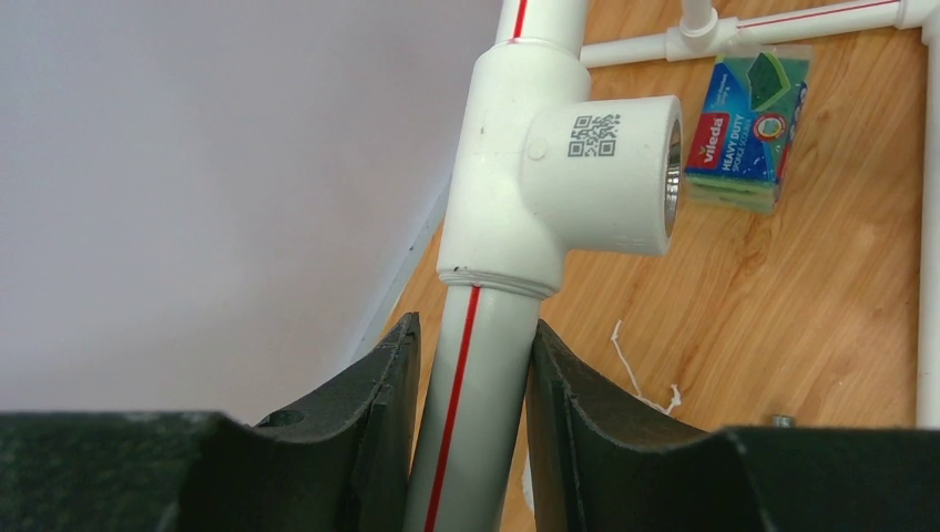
So how far away from us is the sponge pack at (745, 130) in this picture?
Depth: 40.5 centimeters.
For my lab report, what is the width of the sponge pack at (745, 130)?
7.5 centimeters, roughly.
How long is the sponge pack at (745, 130) at its longest point?
About 13.8 centimeters, I think.
